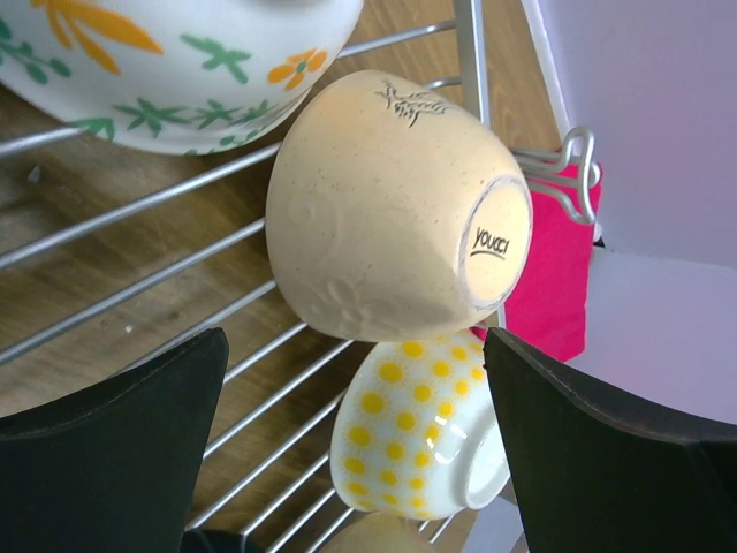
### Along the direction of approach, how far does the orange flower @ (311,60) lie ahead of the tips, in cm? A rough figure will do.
I'd say 4 cm.

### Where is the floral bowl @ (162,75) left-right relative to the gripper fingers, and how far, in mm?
Maybe 40 mm left.

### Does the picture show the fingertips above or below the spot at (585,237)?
The fingertips appear below the spot at (585,237) in the picture.

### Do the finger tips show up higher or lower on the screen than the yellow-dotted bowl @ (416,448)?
The finger tips are higher in the camera image.

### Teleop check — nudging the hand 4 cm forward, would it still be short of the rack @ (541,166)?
yes

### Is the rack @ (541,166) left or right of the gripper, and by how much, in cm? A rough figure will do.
It comes to 8 cm right.

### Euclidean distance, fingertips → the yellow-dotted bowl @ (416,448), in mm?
The yellow-dotted bowl @ (416,448) is 79 mm away.

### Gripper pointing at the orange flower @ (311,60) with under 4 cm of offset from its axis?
no

